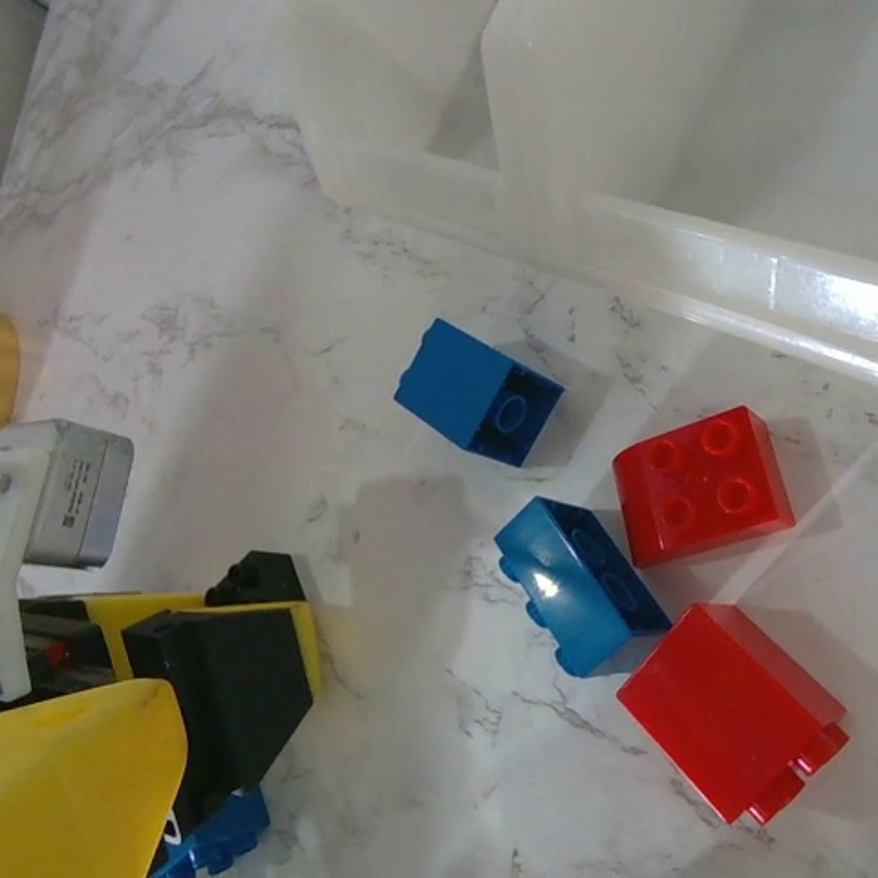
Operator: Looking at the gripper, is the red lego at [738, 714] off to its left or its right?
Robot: Right
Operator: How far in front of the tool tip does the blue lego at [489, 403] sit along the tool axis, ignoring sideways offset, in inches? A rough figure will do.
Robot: Approx. 5 inches
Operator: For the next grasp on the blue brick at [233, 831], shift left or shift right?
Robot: Left
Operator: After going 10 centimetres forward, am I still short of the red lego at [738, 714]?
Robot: No
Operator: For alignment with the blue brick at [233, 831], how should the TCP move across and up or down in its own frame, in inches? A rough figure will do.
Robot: 4 inches left, 7 inches down
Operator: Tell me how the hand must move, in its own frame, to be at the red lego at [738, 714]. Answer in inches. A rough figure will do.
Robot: 2 inches right, 2 inches down, 2 inches forward
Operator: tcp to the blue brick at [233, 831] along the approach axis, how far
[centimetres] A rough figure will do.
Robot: Approx. 11 centimetres
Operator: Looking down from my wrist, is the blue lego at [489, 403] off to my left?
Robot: Yes
